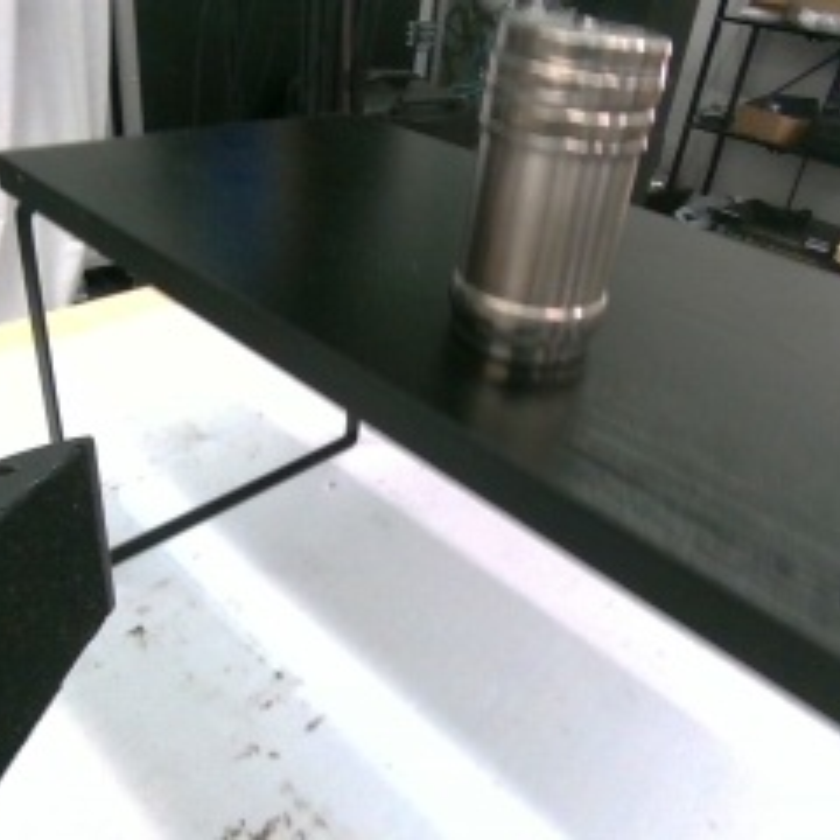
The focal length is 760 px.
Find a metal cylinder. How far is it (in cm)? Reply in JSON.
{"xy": [579, 68], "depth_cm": 15.9}
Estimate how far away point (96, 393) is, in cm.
55.1
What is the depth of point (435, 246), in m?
0.27
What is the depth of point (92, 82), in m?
1.72
